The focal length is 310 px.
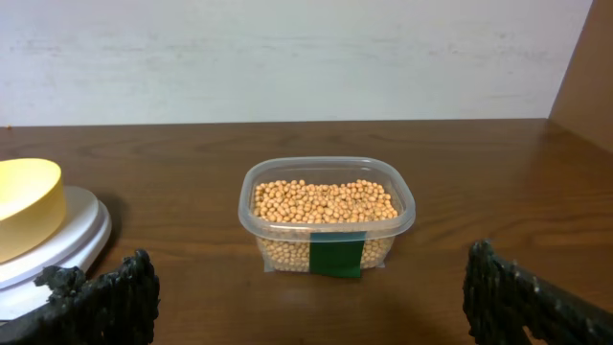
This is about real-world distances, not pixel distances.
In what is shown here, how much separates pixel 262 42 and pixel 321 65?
0.367 ft

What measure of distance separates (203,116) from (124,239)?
0.320 metres

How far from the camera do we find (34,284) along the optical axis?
262mm

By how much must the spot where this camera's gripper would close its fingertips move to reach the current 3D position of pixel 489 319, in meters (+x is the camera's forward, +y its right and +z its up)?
(-0.019, 0.046, -0.002)

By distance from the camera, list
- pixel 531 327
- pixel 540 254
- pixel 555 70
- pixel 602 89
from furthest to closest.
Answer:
pixel 555 70 → pixel 602 89 → pixel 540 254 → pixel 531 327

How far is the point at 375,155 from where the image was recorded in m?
0.502

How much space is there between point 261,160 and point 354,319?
0.947 ft

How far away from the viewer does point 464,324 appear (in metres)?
0.258

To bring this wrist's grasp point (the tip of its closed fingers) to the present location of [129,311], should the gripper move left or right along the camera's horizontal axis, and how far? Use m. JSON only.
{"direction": "left", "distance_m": 0.047}

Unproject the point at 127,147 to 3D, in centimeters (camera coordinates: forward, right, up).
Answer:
(52.5, -29.8, 4.0)

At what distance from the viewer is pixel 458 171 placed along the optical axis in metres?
0.464

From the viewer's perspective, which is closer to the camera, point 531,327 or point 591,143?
point 531,327

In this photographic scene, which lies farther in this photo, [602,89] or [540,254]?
[602,89]

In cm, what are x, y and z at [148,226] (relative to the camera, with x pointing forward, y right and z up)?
(35.7, -17.8, -6.5)

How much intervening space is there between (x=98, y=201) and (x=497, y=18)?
680mm

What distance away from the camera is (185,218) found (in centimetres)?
36.9

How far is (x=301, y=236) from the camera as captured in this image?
0.248 m

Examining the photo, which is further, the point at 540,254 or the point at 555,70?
the point at 555,70

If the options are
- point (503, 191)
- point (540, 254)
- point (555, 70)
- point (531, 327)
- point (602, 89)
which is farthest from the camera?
point (555, 70)

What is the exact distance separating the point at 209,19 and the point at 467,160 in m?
0.483

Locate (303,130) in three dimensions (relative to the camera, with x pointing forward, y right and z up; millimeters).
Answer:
(580, 0, 74)

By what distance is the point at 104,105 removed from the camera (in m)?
0.580

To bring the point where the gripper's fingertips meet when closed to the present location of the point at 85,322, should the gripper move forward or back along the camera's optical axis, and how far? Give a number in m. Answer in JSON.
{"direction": "back", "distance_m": 0.026}

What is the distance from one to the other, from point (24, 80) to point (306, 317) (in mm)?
641

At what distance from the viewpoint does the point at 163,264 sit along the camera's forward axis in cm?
30.9

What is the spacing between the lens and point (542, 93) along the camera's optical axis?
622mm

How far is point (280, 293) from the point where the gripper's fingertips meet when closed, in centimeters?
20.4
